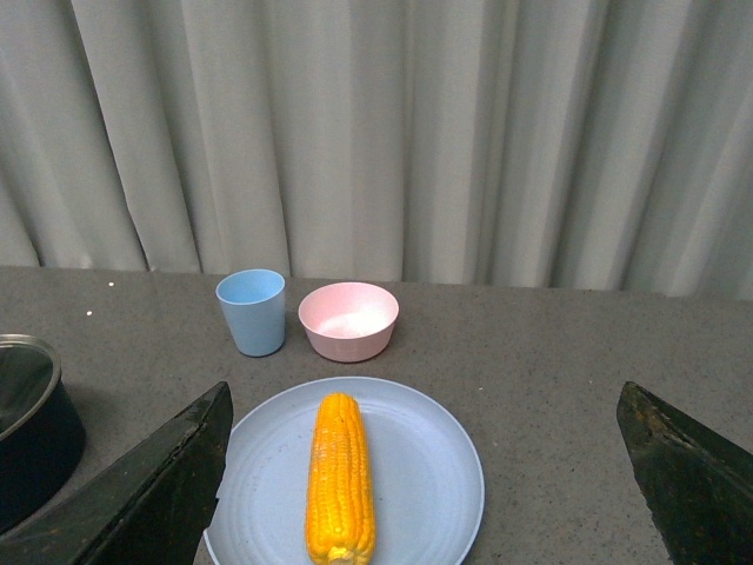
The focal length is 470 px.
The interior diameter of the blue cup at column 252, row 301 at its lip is 0.073 m.
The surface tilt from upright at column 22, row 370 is 17 degrees.
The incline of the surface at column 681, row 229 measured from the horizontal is 89 degrees.
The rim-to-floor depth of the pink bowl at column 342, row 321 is 0.039 m.
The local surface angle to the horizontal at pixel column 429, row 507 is 3 degrees.
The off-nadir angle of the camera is 60 degrees.
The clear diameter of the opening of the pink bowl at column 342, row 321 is 0.114 m.
